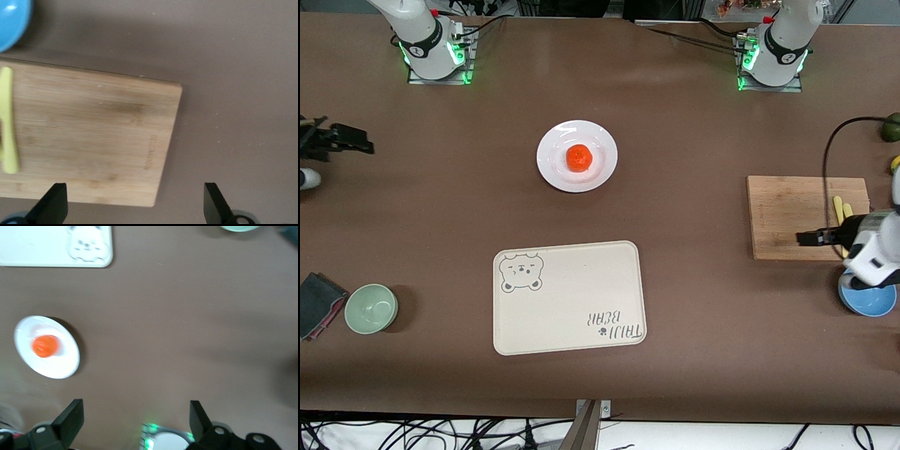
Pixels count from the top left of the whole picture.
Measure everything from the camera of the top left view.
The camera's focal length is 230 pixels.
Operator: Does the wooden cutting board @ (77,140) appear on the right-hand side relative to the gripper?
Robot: No.
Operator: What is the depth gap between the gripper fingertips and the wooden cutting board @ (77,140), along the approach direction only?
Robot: Roughly 0.186 meters ahead of the tips.
